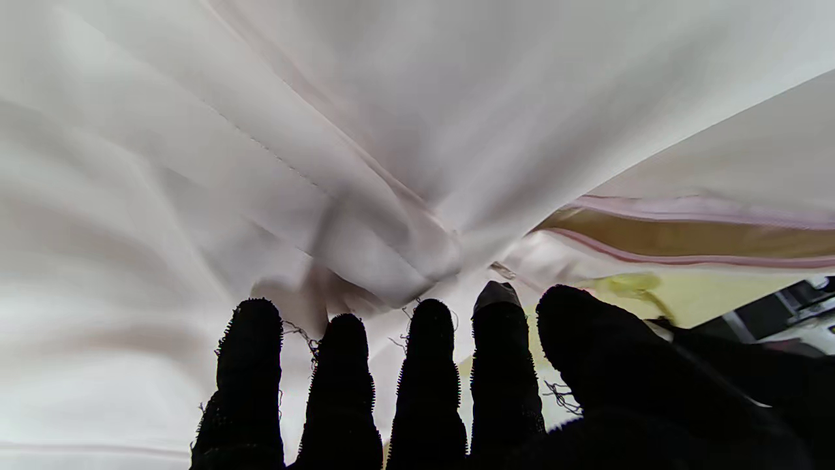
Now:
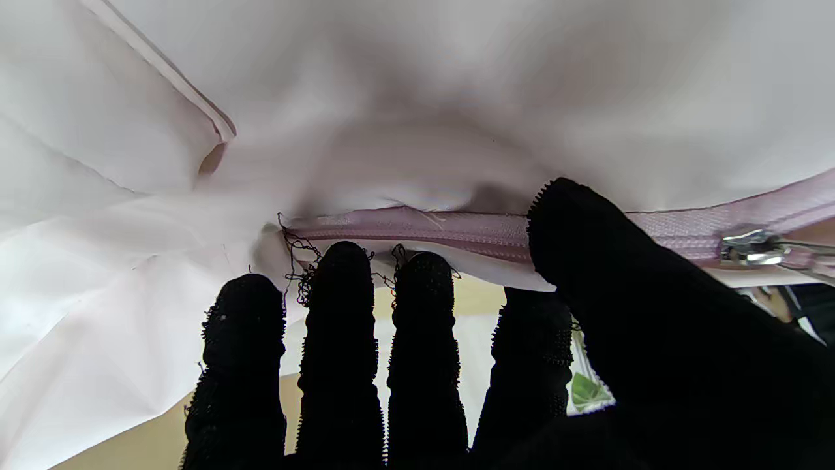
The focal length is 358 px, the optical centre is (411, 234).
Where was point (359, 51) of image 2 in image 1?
[475, 252]
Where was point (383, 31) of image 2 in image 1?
[487, 245]
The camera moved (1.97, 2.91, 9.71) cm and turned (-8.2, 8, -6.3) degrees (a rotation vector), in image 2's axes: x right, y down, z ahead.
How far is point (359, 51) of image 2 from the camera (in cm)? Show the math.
In image 1: (475, 252)
Lens distortion: small
Corrected for the turn = (475, 252) rotated by (8.2, -8, 6.3) degrees = (425, 205)
Disparity in y = 205 - 51 = 154 px
Pixels from centre = 205 - 234 = -29 px
Depth = (focal length * move down - pixels from centre * move ahead) / disparity = (358 * 2.91 - (-29) * 9.71) / 154 = (1041.78 - (-281.59)) / 154 = 1323.37 / 154 = 8.6 cm
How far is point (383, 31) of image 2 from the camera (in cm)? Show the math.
In image 1: (487, 245)
Lens distortion: small
Corrected for the turn = (487, 245) rotated by (8.2, -8, 6.3) degrees = (437, 199)
Disparity in y = 199 - 31 = 168 px
Pixels from centre = 199 - 234 = -35 px
Depth = (focal length * move down - pixels from centre * move ahead) / disparity = (358 * 2.91 - (-35) * 9.71) / 168 = (1041.78 - (-339.85)) / 168 = 1381.63 / 168 = 8.2 cm
